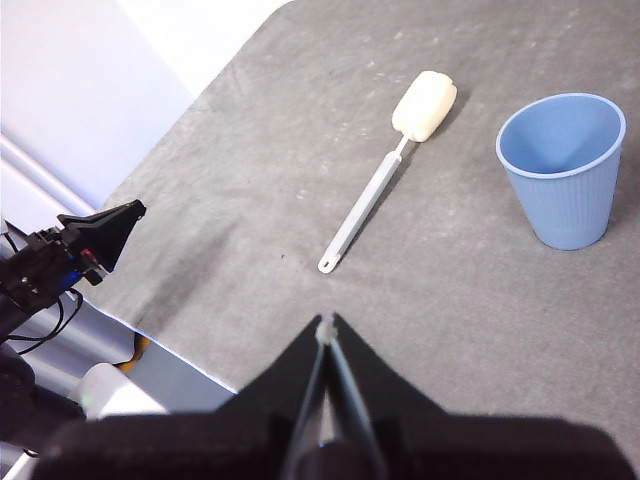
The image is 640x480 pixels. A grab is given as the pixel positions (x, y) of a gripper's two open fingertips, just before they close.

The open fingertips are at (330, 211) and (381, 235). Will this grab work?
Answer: No

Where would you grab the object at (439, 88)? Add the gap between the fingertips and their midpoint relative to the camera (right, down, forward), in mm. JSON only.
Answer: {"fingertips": [[393, 142], [417, 152]], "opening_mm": 41, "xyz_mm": [90, -106, 525]}

